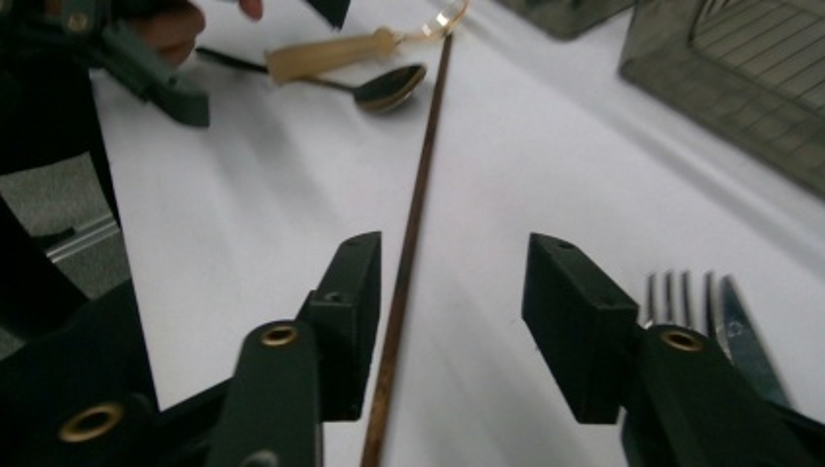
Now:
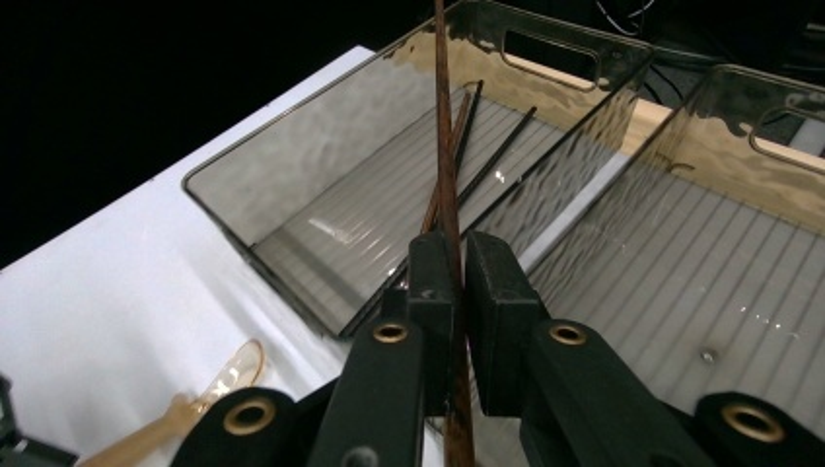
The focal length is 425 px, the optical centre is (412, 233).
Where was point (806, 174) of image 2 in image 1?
out of view
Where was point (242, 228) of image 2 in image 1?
out of view
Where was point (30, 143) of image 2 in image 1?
out of view
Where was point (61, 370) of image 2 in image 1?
[273, 19]
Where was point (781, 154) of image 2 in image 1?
out of view
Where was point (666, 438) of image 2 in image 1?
on the gripper
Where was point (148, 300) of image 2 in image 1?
out of view
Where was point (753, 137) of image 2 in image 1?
out of view
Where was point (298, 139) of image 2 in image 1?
out of view
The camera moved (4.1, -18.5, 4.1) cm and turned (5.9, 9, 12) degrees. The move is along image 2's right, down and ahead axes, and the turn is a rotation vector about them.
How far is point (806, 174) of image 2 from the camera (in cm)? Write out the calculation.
Match in image 1: out of view, so can't triangulate
Estimated depth ≈ 24.4 cm
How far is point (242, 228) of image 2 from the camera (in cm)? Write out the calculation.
Match in image 1: out of view, so can't triangulate
Estimated depth ≈ 28.8 cm
